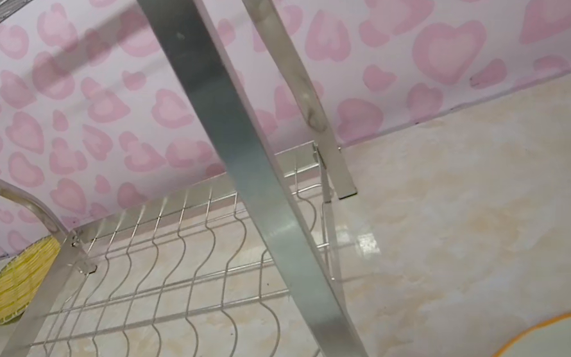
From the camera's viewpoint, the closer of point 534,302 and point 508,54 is point 534,302.
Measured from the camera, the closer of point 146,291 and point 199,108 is point 199,108.
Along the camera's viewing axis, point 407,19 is 53.9 cm out.
